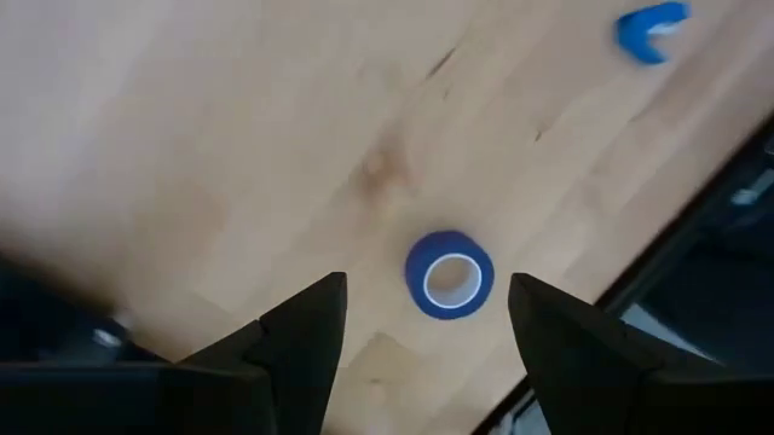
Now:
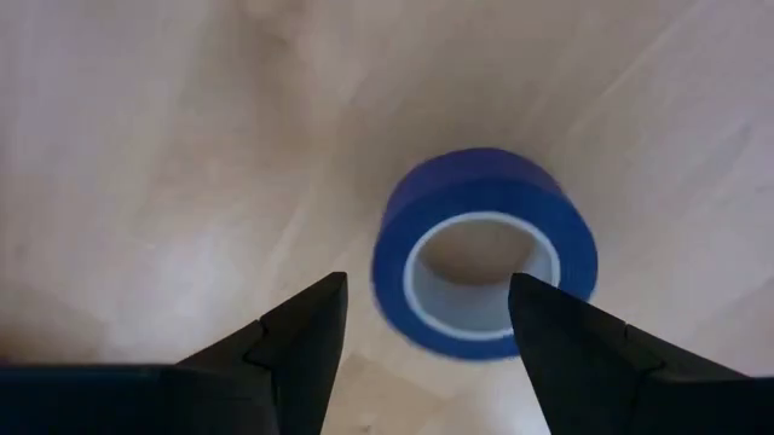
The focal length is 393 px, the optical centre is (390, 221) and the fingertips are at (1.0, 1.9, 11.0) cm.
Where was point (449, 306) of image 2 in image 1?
[440, 295]
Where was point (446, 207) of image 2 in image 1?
[438, 252]
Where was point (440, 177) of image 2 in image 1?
[434, 241]
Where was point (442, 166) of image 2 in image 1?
[434, 237]
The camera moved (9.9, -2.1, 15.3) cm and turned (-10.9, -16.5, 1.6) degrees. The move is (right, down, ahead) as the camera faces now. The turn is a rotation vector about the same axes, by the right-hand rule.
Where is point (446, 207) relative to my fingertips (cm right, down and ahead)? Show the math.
Same point in image 1: (438, 252)
Lens distortion: small
With the camera's turn undone = (438, 252) rotated by (10.9, 16.5, -1.6) degrees = (561, 173)
Parallax in x = 561 - 446 = 115 px
Pixels from centre = 561 - 390 = 171 px
Depth = (focal length * move right - pixels from centre * move ahead) / parallax = (393 * 9.9 - 171 * 15.3) / 115 = (3890.7 - 2616.3) / 115 = 1274.4 / 115 = 11.1 cm
Right of the camera = (x - centre x) * depth / focal length = (446 - 390) * 11.1 / 393 = 1.6 cm
Down from the camera = (y - centre y) * depth / focal length = (207 - 221) * 11.1 / 393 = -0.4 cm
Offset = (right, down, depth) - fingertips = (1.6, -0.4, 11.1) - (1.0, 1.9, 11.0) = (0.6, -2.3, 0.1) cm
Would the fingertips close on that exact spot? no
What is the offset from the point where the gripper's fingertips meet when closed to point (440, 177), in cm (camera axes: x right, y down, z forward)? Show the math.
Same point in image 1: (434, 241)
Lens distortion: small
With the camera's turn undone = (434, 241) rotated by (10.9, 16.5, -1.6) degrees = (557, 161)
Parallax in x = 557 - 440 = 117 px
Pixels from centre = 557 - 390 = 167 px
Depth = (focal length * move right - pixels from centre * move ahead) / parallax = (393 * 9.9 - 167 * 15.3) / 117 = (3890.7 - 2555.1) / 117 = 1335.6 / 117 = 11.4 cm
Right of the camera = (x - centre x) * depth / focal length = (440 - 390) * 11.4 / 393 = 1.5 cm
Down from the camera = (y - centre y) * depth / focal length = (177 - 221) * 11.4 / 393 = -1.3 cm
Offset = (right, down, depth) - fingertips = (1.5, -1.3, 11.4) - (1.0, 1.9, 11.0) = (0.5, -3.2, 0.4) cm
Would the fingertips close on that exact spot? no
